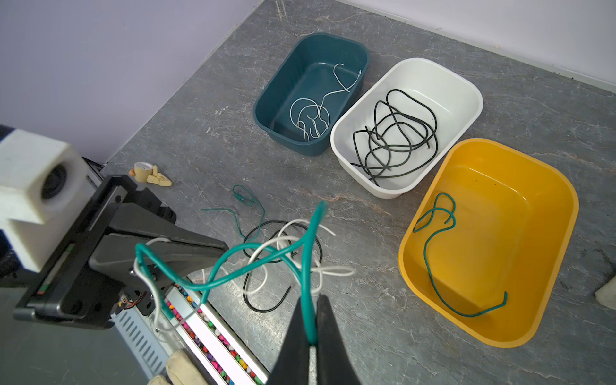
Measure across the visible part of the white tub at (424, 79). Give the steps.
Actual size ≈ 25.2 cm
Opposite edges: (353, 177), (452, 71)
Size in the image = √((452 - 353)² + (177 - 71)²) = 145 px
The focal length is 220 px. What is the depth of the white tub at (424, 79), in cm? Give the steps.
Depth = focal length · actual size / size in the image = 220 · 25.2 / 145 = 38.2 cm
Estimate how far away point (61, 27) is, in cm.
40.8
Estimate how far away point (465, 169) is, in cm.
37.4
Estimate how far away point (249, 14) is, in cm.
65.4
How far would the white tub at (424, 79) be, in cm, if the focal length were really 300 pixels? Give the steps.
Depth = focal length · actual size / size in the image = 300 · 25.2 / 145 = 52.1 cm
